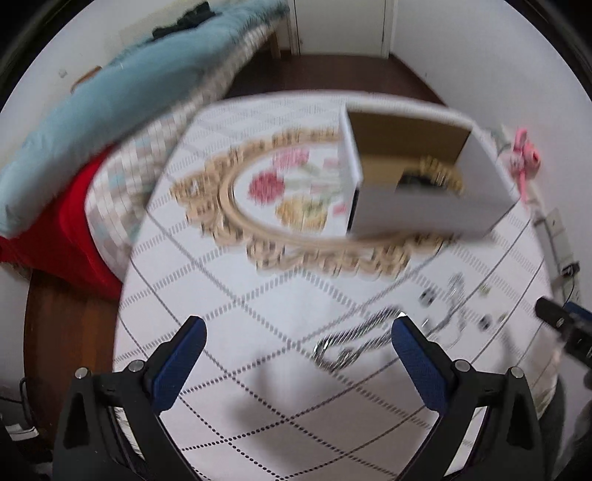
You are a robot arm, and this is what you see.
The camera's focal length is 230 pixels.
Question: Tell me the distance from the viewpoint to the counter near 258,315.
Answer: 7.5in.

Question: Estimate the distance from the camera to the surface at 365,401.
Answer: 6.0in.

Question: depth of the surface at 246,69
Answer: 54.9in.

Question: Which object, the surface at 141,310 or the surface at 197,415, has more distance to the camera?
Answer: The surface at 141,310.

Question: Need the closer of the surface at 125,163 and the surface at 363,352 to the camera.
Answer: The surface at 363,352.

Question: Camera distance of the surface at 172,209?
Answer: 9.8in.

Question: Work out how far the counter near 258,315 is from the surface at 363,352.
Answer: 3.7in.

